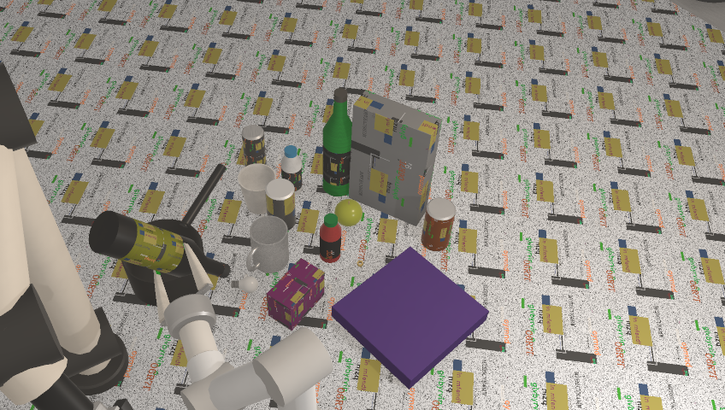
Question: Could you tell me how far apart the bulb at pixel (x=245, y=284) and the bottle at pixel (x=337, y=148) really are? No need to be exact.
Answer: That's roughly 0.4 m.

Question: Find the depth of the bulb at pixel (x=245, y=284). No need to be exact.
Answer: It's roughly 1.6 m from the lens.

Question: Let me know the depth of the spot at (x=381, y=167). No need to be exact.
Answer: Maybe 1.7 m.

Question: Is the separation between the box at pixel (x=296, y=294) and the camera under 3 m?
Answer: yes

